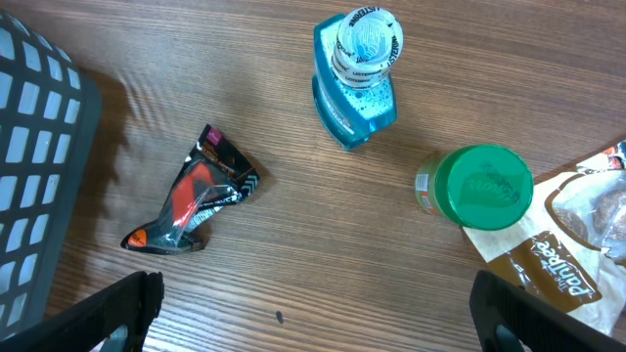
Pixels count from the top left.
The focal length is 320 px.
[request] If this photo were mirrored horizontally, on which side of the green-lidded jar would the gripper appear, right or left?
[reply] right
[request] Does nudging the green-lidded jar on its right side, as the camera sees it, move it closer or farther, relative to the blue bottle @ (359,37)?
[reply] closer
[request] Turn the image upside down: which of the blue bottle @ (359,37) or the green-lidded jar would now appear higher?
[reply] the green-lidded jar
